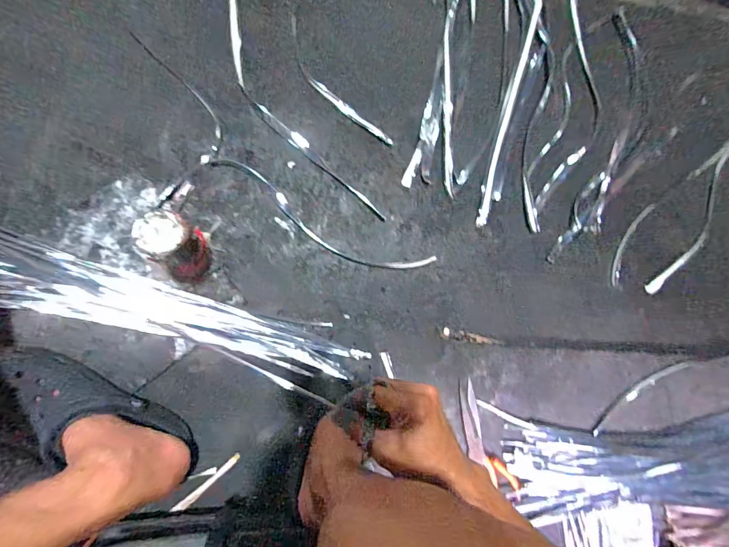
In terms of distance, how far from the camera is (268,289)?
57.4cm

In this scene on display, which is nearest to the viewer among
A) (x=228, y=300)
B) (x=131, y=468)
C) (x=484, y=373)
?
(x=131, y=468)

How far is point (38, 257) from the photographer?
1.529 ft

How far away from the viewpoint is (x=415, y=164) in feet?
1.99

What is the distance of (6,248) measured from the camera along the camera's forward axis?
1.467 ft

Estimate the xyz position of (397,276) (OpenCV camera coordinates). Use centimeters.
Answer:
(5.3, 0.5, 61.5)

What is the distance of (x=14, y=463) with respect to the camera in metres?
0.47

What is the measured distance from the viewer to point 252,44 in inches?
22.54

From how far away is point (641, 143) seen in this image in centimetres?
66.6

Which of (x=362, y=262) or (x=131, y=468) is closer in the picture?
(x=131, y=468)

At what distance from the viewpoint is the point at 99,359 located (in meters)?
0.51

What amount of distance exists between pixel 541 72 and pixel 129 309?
763 millimetres

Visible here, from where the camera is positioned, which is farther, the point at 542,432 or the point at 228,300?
the point at 542,432

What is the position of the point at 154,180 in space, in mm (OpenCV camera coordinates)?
(-297, -131, 525)

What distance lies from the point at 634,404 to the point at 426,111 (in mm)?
605

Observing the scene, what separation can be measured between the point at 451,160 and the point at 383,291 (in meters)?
0.24

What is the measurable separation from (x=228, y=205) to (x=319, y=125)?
0.19 meters

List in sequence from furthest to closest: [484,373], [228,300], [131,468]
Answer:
[484,373]
[228,300]
[131,468]

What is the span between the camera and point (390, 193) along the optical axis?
24.13 inches

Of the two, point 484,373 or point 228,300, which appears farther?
point 484,373

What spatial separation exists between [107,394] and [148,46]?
503 mm

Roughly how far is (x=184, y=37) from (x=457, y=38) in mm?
448

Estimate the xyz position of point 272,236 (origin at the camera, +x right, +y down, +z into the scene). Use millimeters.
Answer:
(-141, -58, 576)
